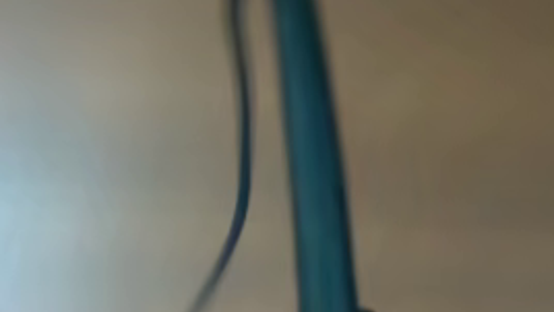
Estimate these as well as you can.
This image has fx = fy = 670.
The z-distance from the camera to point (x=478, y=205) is 37.1 cm.
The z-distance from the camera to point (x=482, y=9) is 39.7 cm.
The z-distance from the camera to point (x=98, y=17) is 43.3 cm.
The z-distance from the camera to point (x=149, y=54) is 42.2 cm.
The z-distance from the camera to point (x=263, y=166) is 39.4 cm.
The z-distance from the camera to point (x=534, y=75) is 38.3 cm.
